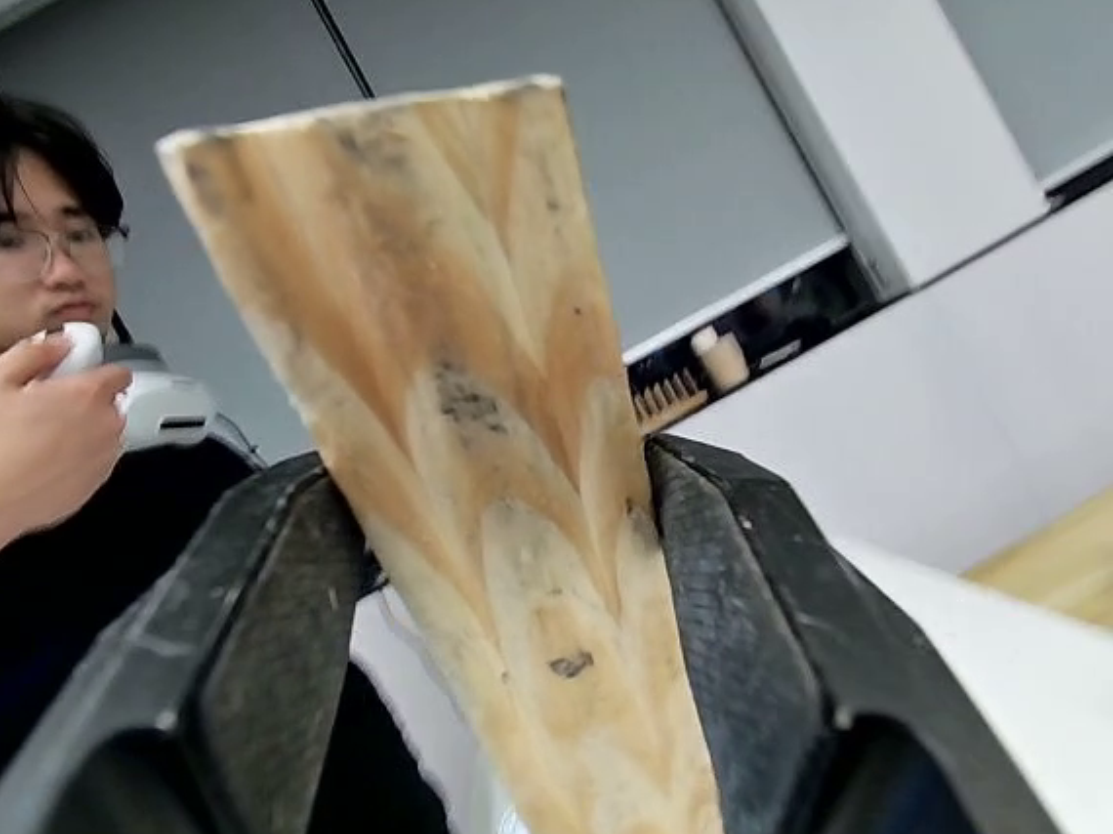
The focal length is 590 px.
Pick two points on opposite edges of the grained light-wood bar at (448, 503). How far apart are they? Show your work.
Physical span: about 11.0 cm
Edges: (356, 103), (519, 811)
Span in the image = sqrt((519 - 356)^2 + (811 - 103)^2) = 727 px
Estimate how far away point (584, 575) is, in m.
0.09
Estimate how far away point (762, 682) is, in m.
0.06
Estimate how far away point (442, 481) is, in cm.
8.1
